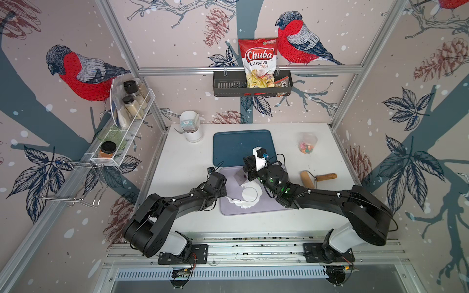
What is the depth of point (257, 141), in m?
1.14
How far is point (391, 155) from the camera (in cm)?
80.3
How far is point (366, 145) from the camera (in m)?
0.95
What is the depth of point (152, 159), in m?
1.12
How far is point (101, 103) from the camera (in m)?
0.75
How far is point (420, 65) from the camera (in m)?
0.66
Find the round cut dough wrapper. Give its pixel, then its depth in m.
(249, 194), 0.911 m
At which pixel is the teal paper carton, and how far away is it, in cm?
(188, 125), 106.2 cm
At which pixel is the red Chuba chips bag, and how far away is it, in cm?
(259, 55), 80.5 cm
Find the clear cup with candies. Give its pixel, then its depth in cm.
(307, 142), 103.8 cm
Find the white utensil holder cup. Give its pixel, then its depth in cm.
(196, 136), 112.1 cm
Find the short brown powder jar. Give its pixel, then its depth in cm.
(107, 148), 60.3 cm
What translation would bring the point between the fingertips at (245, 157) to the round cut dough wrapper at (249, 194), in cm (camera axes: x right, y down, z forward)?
2.7, 19.9, 11.2
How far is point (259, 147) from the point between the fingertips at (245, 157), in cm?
12.4
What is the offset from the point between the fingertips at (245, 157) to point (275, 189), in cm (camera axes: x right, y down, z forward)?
10.8, 10.2, -14.7
